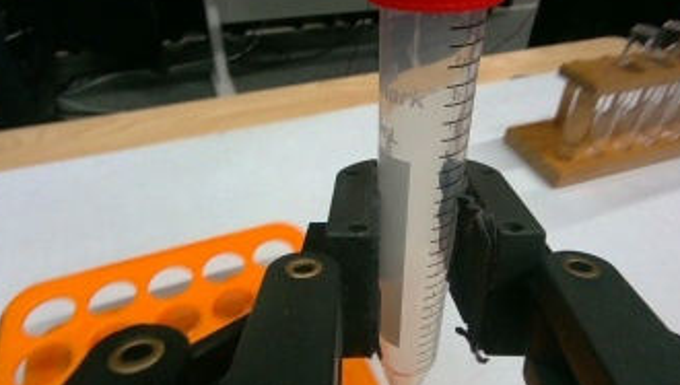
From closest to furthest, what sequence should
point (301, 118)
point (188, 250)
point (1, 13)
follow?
1. point (188, 250)
2. point (301, 118)
3. point (1, 13)

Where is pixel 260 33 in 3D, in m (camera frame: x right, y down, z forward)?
(-0.375, -0.757, 2.150)

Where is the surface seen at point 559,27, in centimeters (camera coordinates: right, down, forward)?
(71.5, -53.7, 139.3)

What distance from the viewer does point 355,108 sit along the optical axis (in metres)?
0.411

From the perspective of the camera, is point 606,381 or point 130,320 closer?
point 606,381

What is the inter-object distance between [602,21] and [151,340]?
1.504 m

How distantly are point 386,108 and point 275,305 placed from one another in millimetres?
34

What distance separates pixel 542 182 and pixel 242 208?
0.728 ft

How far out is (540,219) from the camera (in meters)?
0.299

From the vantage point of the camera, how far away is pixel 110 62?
5.695 ft

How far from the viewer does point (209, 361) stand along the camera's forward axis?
2.70 inches

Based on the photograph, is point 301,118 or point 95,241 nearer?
point 95,241

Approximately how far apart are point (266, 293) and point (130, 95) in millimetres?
1852

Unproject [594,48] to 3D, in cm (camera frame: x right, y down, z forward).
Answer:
(35.7, -20.2, 59.6)

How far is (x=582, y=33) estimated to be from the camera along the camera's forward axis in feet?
4.305

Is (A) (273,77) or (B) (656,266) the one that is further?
(A) (273,77)

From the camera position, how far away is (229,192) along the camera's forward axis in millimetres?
317

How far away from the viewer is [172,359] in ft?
0.200

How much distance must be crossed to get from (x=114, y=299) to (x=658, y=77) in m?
0.354

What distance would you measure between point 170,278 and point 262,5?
5.237 ft

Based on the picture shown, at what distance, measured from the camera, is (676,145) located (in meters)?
0.348

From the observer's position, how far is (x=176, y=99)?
5.593 ft

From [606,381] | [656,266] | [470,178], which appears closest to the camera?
[606,381]
